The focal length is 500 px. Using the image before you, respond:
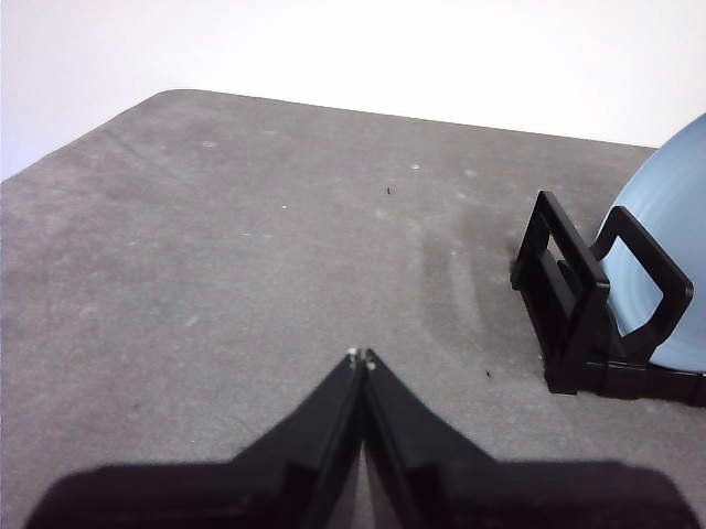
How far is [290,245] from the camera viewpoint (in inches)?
15.98

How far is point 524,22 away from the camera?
0.678m

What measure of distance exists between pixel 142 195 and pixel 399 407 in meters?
0.417

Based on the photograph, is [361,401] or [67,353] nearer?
[361,401]

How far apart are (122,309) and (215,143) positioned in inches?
11.96

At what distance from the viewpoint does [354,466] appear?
4.67 inches

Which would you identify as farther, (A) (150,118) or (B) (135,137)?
(A) (150,118)

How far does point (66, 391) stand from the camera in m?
0.261

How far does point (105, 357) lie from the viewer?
284mm

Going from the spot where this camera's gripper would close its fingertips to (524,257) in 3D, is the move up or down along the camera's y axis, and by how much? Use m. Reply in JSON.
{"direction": "up", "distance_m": 0.033}

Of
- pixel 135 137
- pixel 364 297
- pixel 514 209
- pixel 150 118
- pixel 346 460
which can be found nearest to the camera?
pixel 346 460

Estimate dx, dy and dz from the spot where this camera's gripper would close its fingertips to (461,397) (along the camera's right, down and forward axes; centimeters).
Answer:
(5.8, 5.0, 15.7)

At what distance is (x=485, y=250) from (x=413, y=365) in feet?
0.550

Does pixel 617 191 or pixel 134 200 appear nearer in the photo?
pixel 134 200

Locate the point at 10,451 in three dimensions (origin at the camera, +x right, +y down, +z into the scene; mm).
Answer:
(-161, 86, 230)

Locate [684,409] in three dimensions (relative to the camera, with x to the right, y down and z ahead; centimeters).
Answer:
(19.4, 8.7, 30.2)

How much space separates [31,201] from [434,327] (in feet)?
1.143

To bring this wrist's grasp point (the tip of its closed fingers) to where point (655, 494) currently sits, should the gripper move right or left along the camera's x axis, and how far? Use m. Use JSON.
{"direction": "right", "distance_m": 0.031}

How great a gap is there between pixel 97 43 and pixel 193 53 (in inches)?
5.40

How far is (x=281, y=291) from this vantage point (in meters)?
0.353

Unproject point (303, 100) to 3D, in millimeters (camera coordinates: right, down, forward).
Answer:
(-86, -247, 751)

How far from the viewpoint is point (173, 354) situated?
0.292m

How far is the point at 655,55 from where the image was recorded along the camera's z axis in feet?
2.251

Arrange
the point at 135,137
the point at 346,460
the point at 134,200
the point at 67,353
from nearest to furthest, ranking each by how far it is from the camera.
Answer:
the point at 346,460 → the point at 67,353 → the point at 134,200 → the point at 135,137

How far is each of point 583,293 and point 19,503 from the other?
0.287 metres

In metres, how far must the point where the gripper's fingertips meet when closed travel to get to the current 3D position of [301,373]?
0.165

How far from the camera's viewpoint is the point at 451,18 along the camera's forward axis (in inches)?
26.83
